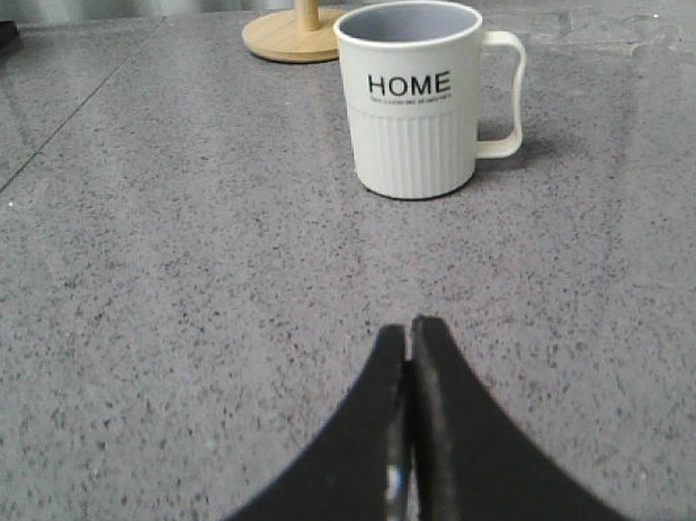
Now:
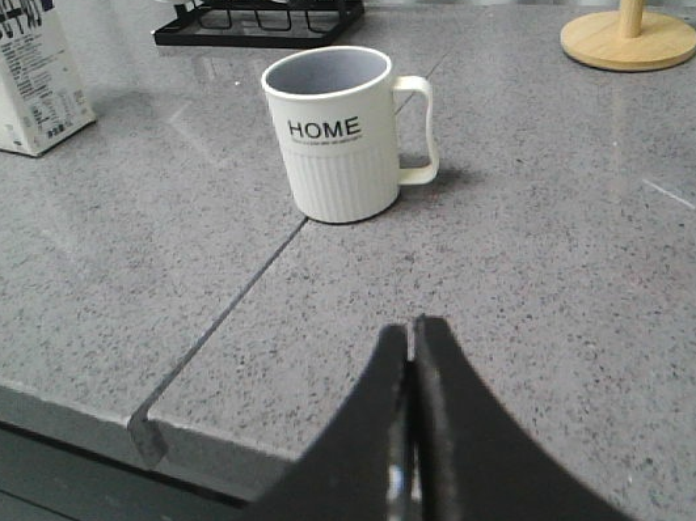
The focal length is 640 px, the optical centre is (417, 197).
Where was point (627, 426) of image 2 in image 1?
[322, 395]
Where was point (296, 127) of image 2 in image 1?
out of view
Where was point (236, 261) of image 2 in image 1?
out of view
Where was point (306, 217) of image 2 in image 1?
out of view
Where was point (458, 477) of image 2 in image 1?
on the gripper
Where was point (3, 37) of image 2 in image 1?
out of view
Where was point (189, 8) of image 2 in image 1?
out of view
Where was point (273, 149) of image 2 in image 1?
out of view
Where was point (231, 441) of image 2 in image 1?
out of view
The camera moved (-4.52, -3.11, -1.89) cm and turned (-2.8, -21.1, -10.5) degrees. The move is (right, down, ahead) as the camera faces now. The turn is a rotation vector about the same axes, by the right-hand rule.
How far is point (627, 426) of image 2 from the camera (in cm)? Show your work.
In image 1: (322, 395)
Lens distortion: small
Corrected for the turn = (322, 395) rotated by (2.8, 21.1, 10.5) degrees = (527, 363)
Disparity in x = 527 − 627 = -100 px
Pixels from centre = 527 − 417 = 110 px
Depth = (focal length × move right − pixels from centre × move ahead) ÷ disparity = (640 × (-4.52) − 110 × (-1.89)) ÷ (-100) = (-2892.8 − (-207.9)) ÷ (-100) = -2684.9 ÷ (-100) = 26.8 cm
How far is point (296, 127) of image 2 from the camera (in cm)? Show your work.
In image 1: out of view, so can't triangulate
Depth ≈ 38.2 cm
